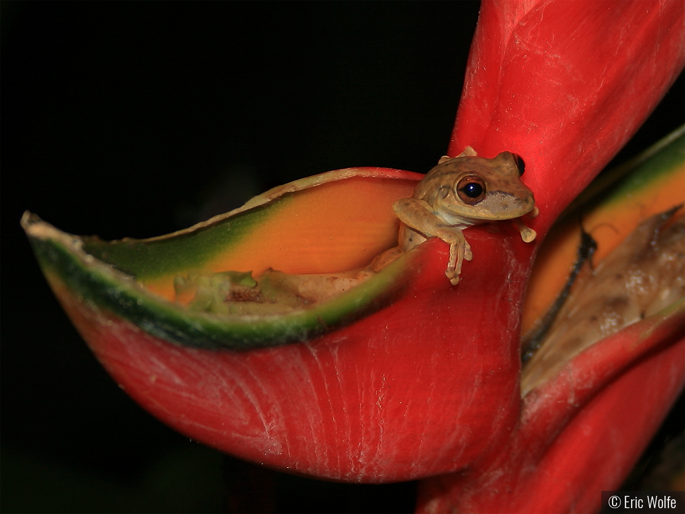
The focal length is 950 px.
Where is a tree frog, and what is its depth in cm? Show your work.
Position in the image: (462, 204)
Endpoints: (373, 263), (522, 173)
Apparent span = √((522 - 373)² + (263 - 173)²) = 174 px
True span ≈ 3.1 cm
Depth = focal length × true span / apparent span = 950 × 3.1 / 174 = 16.9 cm
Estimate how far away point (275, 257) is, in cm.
16.1
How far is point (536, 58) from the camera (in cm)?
15.9
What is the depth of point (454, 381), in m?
0.158
